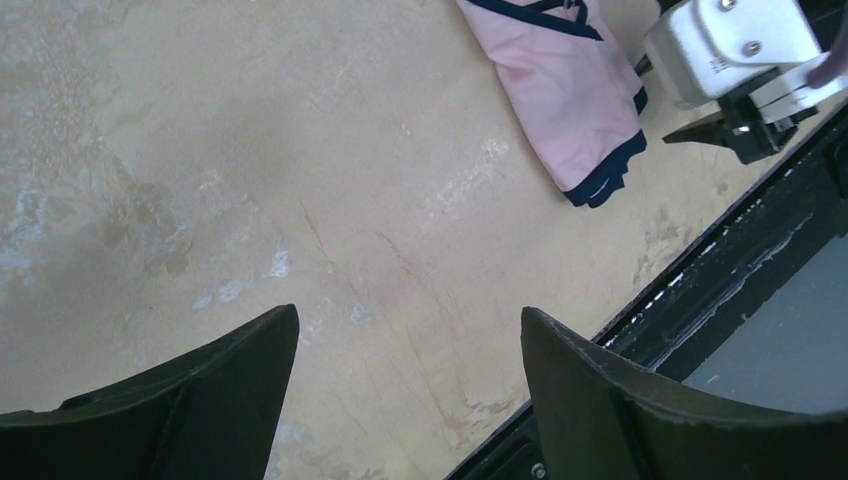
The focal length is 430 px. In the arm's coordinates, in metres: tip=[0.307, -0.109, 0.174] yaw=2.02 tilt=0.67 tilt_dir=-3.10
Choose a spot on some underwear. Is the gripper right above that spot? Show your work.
Underwear: pixel (566, 74)
Spot straight below the gripper: (348, 224)
Error right in the picture ≈ 0.151 m
Error up in the picture ≈ 0.102 m
Picture right, in the arm's axes = (cos(yaw), sin(yaw)) = (cos(2.02), sin(2.02)) = (-0.434, 0.901)
Picture up, in the arm's axes = (-sin(yaw), cos(yaw)) = (-0.901, -0.434)
Move = error right · picture right + error up · picture up = 0.151 · (-0.434, 0.901) + 0.102 · (-0.901, -0.434) = (-0.157, 0.092) m
New position = tip + move = (0.307, -0.109) + (-0.157, 0.092) = (0.150, -0.017) m
Distance to move = √((-0.157)² + 0.092²) = 0.182 m
Lined up (within 0.02 m)? 0.182 ≥ 0.02, so no
